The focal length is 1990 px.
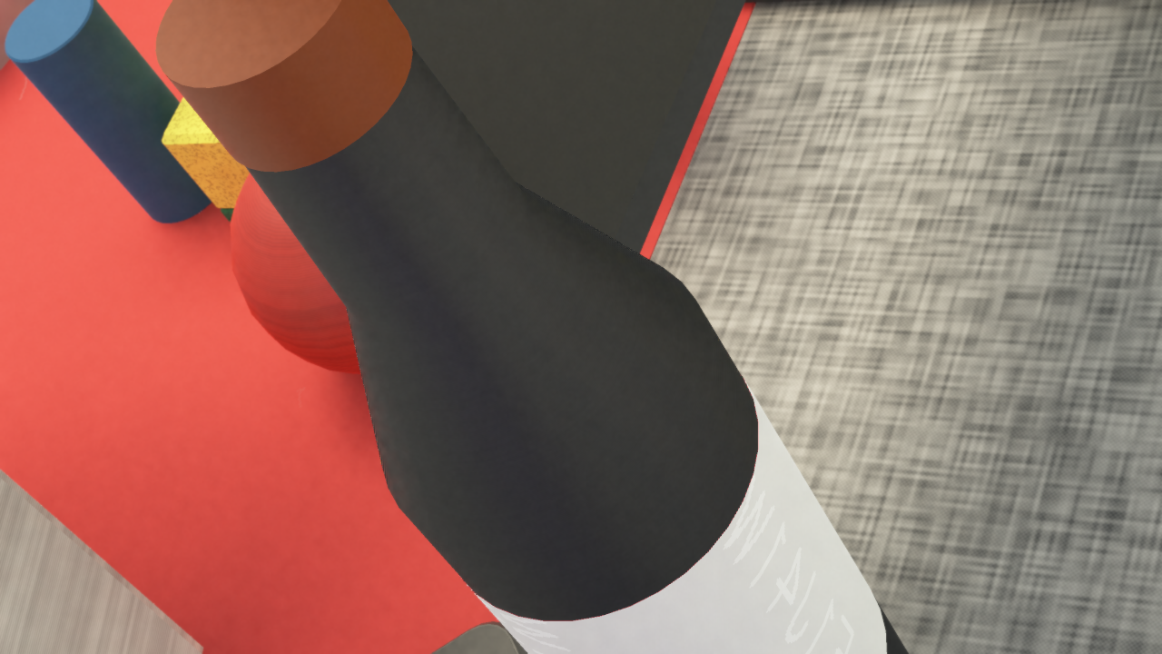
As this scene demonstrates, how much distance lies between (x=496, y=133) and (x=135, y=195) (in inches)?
10.95

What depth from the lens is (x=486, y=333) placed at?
0.961 feet

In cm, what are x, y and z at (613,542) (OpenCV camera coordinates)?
(0.5, 3.4, 31.3)

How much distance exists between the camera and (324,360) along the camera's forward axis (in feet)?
1.703

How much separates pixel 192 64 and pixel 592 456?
0.087 m

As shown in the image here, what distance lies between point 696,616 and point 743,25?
0.908ft

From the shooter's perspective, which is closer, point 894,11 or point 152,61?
point 894,11

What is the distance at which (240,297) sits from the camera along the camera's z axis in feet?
1.944

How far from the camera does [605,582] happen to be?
0.320 meters

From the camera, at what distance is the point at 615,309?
30.5cm

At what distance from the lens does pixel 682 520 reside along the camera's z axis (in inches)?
12.54

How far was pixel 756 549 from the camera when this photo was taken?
33.6cm

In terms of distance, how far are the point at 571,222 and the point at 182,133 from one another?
30.1cm

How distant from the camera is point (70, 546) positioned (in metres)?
0.441

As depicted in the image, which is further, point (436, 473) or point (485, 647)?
point (485, 647)

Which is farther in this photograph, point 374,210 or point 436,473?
point 436,473

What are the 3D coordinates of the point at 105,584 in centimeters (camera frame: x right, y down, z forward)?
(-10.8, 5.8, 45.0)

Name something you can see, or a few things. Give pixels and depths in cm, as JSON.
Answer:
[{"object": "bottle", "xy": [521, 359], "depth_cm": 29.6}]
